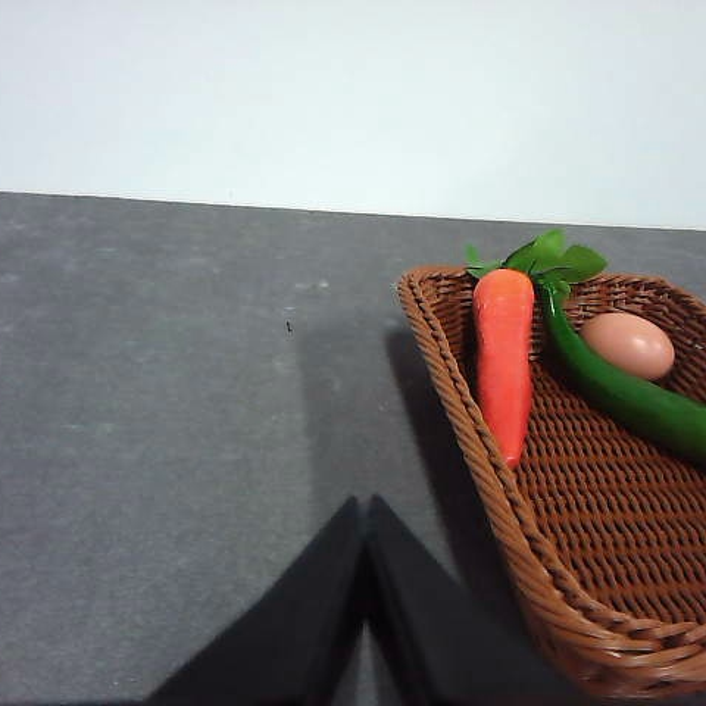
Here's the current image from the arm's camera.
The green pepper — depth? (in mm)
368 millimetres.
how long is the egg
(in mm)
56 millimetres.
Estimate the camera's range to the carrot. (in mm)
367 millimetres.
